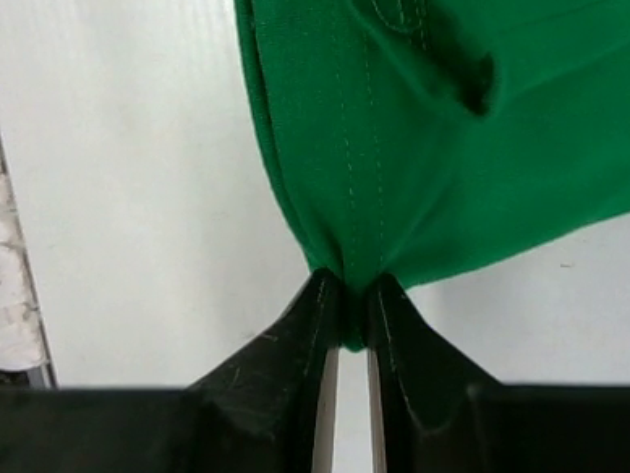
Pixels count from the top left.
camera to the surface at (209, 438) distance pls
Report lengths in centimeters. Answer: 4.4 centimeters
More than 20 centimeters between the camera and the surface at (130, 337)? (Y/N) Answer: Y
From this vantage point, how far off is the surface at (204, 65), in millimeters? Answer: 233 millimeters
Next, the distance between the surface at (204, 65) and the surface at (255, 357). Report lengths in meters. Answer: 0.164 meters
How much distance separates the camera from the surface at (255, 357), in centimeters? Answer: 9.3 centimeters
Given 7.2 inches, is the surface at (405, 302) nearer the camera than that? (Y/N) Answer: Y
